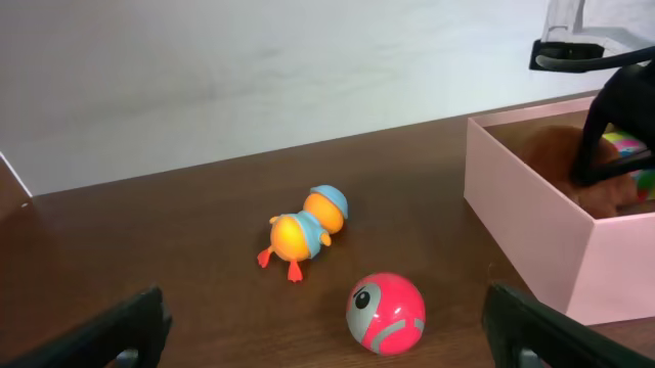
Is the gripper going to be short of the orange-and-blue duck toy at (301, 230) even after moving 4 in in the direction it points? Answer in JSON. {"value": true}
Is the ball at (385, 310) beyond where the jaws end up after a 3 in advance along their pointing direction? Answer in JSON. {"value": true}
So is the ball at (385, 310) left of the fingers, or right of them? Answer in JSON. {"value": "right"}
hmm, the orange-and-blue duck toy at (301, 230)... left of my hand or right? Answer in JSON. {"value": "left"}
